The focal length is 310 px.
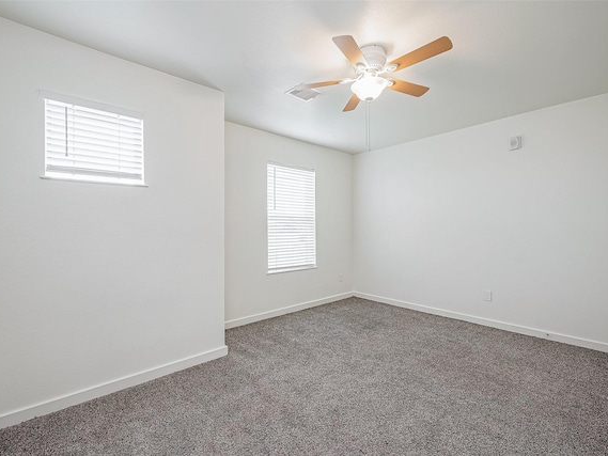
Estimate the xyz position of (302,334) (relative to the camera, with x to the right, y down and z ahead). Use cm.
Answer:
(-1, 123, 362)

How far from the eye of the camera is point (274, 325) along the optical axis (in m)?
3.97

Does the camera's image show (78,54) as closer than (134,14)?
No

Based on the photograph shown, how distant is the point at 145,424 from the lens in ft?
6.65

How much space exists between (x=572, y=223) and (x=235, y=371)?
3.64 metres

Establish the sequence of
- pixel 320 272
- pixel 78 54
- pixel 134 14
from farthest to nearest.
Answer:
pixel 320 272 > pixel 78 54 > pixel 134 14

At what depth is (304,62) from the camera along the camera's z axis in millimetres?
2442

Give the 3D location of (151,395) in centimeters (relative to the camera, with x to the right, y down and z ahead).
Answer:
(-113, 125, 236)

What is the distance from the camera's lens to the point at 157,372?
263cm

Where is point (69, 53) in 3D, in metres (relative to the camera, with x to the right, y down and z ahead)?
(-1.64, -1.22, 2.24)

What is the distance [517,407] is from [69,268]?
3.25 m

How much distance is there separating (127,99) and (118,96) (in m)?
0.07

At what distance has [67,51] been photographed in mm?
2234

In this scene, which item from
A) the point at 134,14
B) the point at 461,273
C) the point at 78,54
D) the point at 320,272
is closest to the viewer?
the point at 134,14

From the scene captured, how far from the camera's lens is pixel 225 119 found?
3.81 meters

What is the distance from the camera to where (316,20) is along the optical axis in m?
1.96

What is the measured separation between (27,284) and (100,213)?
2.06ft

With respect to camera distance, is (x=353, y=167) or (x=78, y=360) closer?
(x=78, y=360)

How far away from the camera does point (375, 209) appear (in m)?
5.13

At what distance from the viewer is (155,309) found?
264cm

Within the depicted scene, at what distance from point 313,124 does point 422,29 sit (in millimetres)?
2006

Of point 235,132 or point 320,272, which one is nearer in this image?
point 235,132

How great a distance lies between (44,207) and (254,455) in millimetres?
2056
